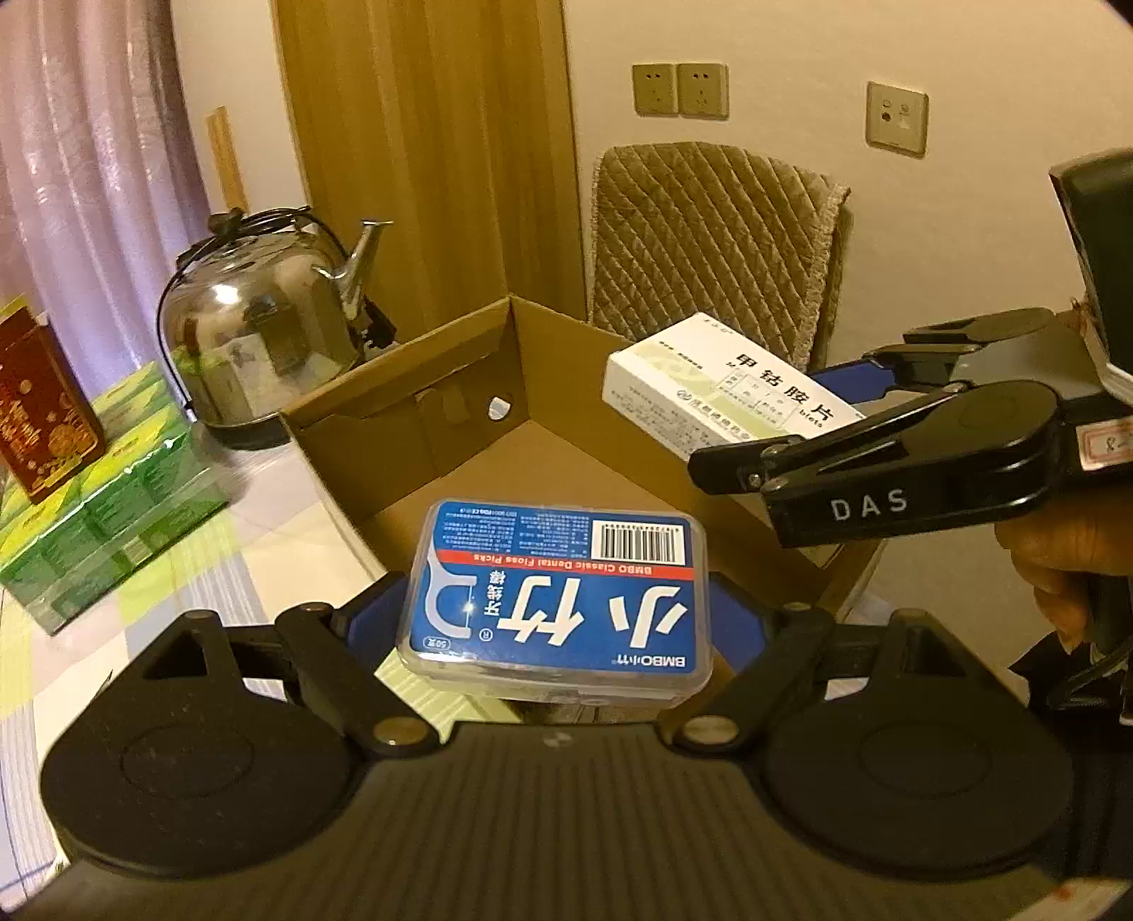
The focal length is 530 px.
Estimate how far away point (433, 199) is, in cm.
70.5
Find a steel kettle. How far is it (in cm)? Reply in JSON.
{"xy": [263, 332], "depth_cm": 47.8}
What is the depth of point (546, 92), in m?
0.753
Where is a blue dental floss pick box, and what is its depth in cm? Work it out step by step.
Pixel: (556, 589)
Edges: (407, 593), (709, 615)
Apparent size = sqrt((709 - 407)**2 + (615 - 593)**2) = 303 px
Actual size ~ 8.0 cm
Depth = focal length * actual size / apparent size = 530 * 8.0 / 303 = 14.0 cm
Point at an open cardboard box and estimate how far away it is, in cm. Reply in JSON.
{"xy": [454, 396], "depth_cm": 42.7}
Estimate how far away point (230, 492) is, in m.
0.465
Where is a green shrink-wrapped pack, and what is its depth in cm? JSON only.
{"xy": [107, 488], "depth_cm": 34.1}
